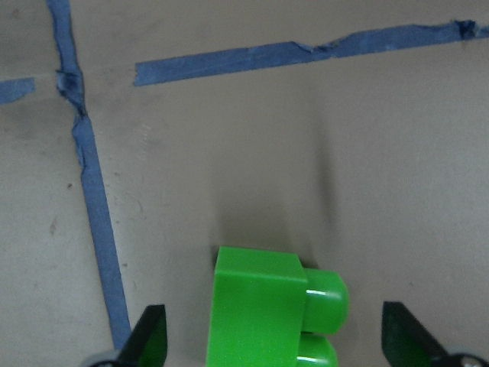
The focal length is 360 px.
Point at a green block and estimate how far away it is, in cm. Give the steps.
Pixel: (269, 297)
Opposite edges: (212, 306), (344, 318)
Span in pixels = √((344 − 212)² + (318 − 306)²) = 133 px
Physical span ≈ 5.7 cm
Distance from the camera = focal length × physical span ÷ span in pixels = 360 × 5.7 ÷ 133 = 15.4 cm
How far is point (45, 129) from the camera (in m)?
0.17
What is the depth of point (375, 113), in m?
0.16
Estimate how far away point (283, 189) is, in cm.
16.9
